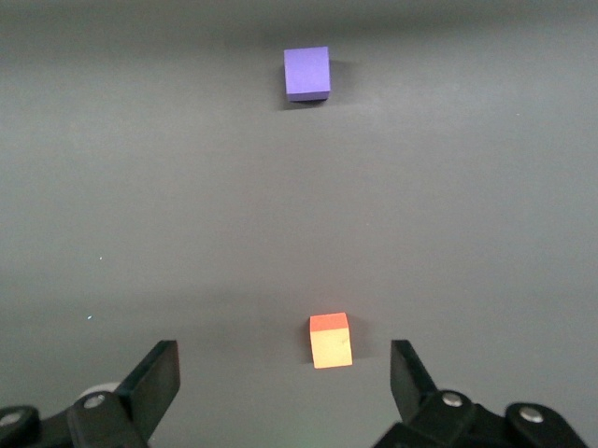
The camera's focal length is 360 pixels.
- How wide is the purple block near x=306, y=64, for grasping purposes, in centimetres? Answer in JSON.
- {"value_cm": 6.2}
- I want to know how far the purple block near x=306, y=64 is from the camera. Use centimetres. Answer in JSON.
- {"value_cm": 50.4}
